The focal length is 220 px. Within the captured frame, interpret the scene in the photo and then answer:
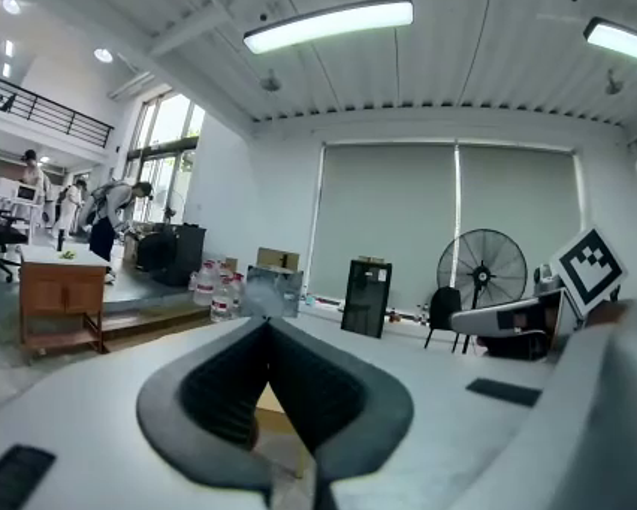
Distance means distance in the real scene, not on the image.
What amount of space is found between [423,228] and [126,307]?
3434 millimetres

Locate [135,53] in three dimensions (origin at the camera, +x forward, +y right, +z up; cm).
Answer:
(109.1, -159.2, 179.5)

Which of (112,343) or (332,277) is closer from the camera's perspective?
(112,343)

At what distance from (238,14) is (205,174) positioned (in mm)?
2917

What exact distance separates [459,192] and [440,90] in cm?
121.7

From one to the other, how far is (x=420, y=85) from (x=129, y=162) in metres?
7.292

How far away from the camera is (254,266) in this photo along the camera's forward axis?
8.346 ft

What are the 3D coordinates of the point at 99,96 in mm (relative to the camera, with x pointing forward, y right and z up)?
(3840, -6724, 4772)

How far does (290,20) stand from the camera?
100.1 cm

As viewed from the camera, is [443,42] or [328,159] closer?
[443,42]

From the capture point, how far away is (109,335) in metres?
1.362

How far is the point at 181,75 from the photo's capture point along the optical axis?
63.43 inches

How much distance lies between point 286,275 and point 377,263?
0.936 metres

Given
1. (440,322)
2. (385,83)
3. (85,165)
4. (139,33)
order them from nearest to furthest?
(139,33)
(385,83)
(440,322)
(85,165)

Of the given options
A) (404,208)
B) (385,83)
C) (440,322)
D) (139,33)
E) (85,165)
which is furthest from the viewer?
(85,165)

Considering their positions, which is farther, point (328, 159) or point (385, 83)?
point (328, 159)

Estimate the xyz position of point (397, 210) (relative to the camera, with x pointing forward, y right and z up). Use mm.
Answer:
(2840, 1000, 537)

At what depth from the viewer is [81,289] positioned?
1.078 meters

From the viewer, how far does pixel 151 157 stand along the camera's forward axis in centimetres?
439.8

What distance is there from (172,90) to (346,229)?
619.0cm

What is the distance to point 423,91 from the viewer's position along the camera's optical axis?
212.0 centimetres

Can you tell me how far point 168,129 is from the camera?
4.295m

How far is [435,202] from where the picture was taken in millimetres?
2724
